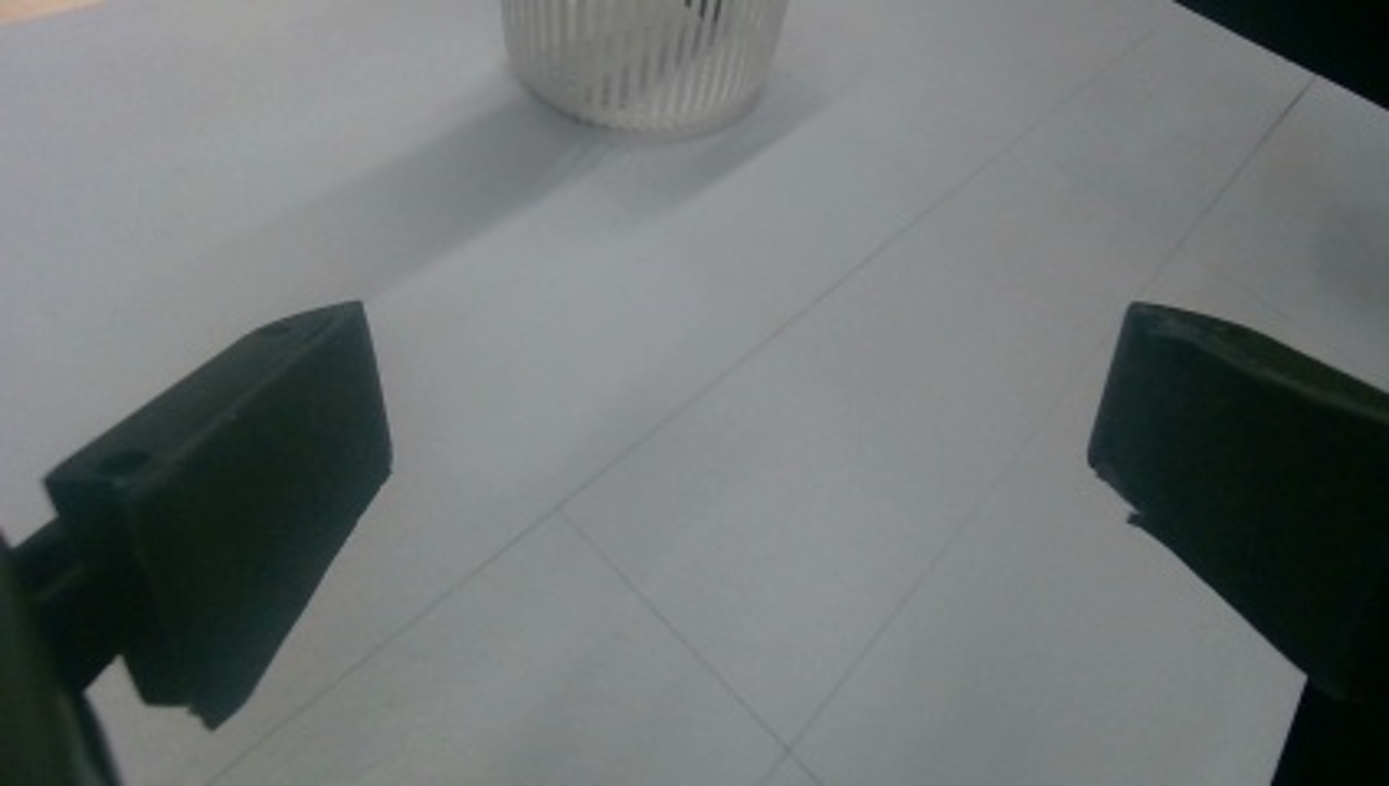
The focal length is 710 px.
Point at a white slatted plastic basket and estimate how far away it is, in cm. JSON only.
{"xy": [643, 63], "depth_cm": 27.6}
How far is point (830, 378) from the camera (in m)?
0.258
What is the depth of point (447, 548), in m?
0.200
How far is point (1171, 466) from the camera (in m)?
0.077
